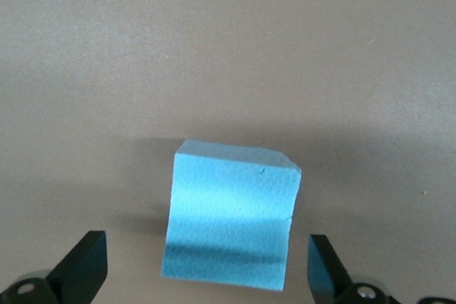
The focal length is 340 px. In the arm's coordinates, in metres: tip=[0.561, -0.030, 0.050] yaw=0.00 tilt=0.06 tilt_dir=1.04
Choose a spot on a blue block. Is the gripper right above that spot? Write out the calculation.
Blue block: pixel (233, 192)
Spot straight below the gripper: (207, 255)
Error right in the picture: about 0.012 m
Error up in the picture: about 0.031 m
Picture right, in the arm's axes = (cos(yaw), sin(yaw)) = (cos(0.00), sin(0.00)) = (1.000, 0.000)
Picture up, in the arm's axes = (-sin(yaw), cos(yaw)) = (0.000, 1.000)
Move = error right * picture right + error up * picture up = 0.012 * (1.000, 0.000) + 0.031 * (0.000, 1.000) = (0.012, 0.031) m
Target = tip + move = (0.561, -0.030) + (0.012, 0.031) = (0.573, 0.001) m
Distance to move = sqrt(0.012^2 + 0.031^2) = 0.033 m
Lined up (within 0.02 m)? 0.033 >= 0.02, so no
